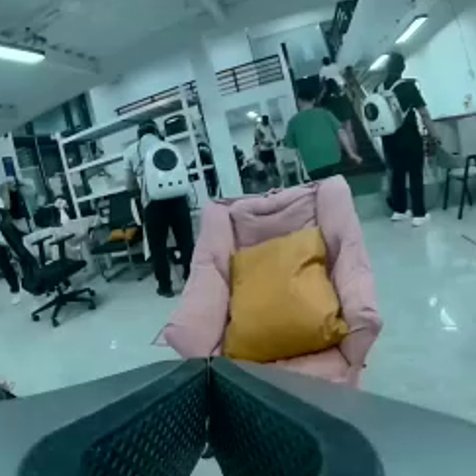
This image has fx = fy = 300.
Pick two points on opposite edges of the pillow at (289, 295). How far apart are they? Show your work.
Actual span ≈ 33.0 cm
Edges: (229, 312), (331, 284)
Span in the image = √((331 - 229)² + (312 - 284)²) = 106 px
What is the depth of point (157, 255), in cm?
237.9
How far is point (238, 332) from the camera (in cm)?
84.7
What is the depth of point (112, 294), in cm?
281.7
